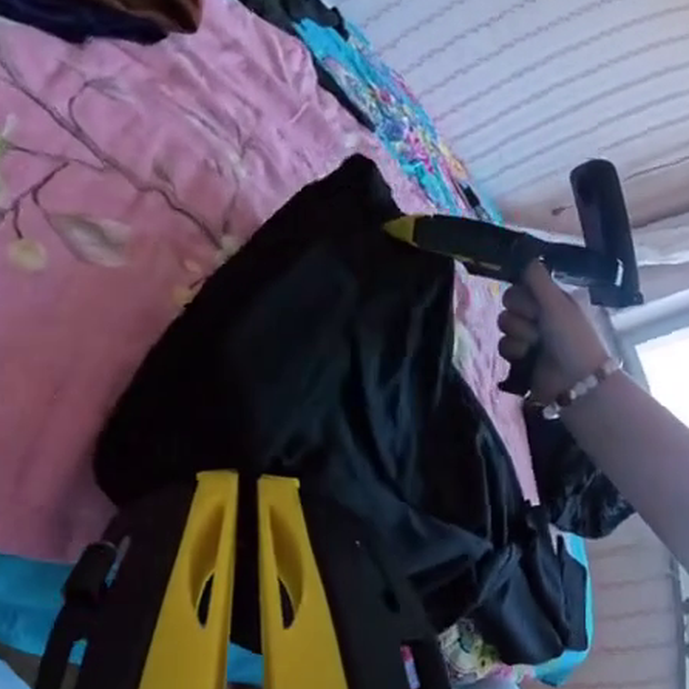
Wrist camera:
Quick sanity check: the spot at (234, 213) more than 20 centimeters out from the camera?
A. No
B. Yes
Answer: B.
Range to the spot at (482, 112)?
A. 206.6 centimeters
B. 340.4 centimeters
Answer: A.
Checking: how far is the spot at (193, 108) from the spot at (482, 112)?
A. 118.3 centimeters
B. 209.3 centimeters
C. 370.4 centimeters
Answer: B.
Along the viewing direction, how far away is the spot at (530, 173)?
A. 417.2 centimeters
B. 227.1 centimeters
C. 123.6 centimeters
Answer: B.
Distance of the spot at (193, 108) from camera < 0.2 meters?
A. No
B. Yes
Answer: A.
